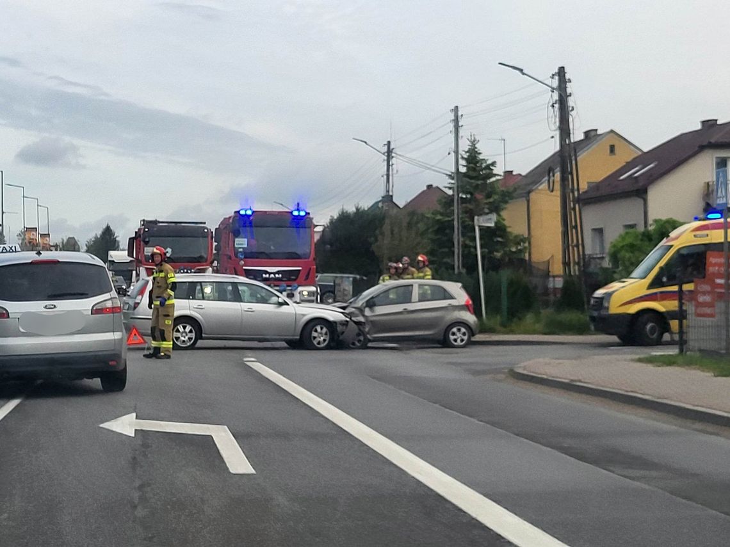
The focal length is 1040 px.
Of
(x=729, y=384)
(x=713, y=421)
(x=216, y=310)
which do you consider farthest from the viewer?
(x=216, y=310)

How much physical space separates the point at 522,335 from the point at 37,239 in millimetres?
20957

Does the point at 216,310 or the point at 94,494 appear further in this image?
the point at 216,310

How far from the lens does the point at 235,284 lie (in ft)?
67.2

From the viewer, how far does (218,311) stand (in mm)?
20109

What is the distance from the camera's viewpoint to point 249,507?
6.84 meters

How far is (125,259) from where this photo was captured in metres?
52.0

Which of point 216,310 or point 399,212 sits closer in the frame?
point 216,310

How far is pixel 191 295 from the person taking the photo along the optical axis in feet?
66.1

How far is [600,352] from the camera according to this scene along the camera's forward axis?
19547 millimetres

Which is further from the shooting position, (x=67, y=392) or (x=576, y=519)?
(x=67, y=392)

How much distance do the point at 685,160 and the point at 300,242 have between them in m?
24.8

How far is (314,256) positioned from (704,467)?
20.3 m

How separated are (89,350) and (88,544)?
637 centimetres

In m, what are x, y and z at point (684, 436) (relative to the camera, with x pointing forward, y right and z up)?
(10.09, 3.10, -1.58)

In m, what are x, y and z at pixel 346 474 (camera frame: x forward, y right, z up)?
(8.01, -0.14, -1.55)

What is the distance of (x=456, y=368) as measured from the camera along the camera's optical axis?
17.2 metres

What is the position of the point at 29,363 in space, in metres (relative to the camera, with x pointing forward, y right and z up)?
(11.72, -3.78, -1.02)

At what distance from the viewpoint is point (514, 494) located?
737 cm

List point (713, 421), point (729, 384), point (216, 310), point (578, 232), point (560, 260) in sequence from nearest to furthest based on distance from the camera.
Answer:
point (713, 421) < point (729, 384) < point (216, 310) < point (578, 232) < point (560, 260)

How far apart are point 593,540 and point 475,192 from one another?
52.0 m

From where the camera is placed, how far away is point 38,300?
38.9 ft

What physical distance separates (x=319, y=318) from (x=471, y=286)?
8.18 metres
